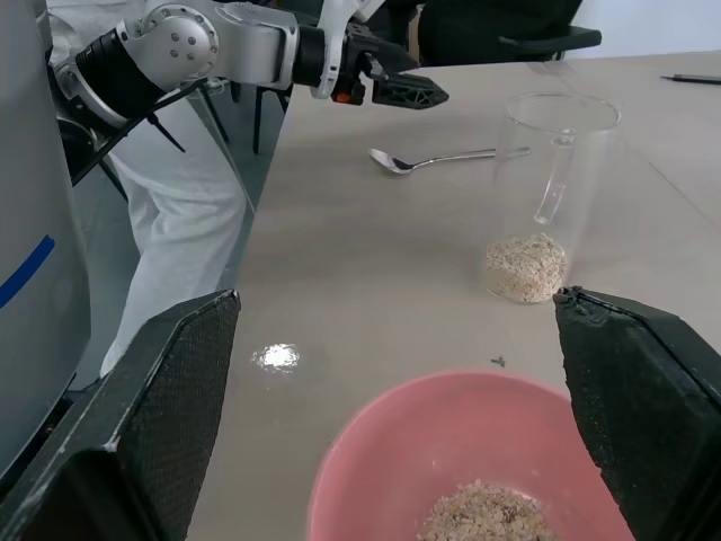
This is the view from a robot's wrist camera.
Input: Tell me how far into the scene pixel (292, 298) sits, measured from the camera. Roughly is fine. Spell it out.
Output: Thirteen inches
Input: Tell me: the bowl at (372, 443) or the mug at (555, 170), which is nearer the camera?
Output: The bowl
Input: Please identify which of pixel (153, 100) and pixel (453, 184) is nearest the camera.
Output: Pixel (153, 100)
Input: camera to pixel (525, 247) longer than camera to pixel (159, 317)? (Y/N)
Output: Y
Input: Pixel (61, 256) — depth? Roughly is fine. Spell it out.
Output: Eleven inches
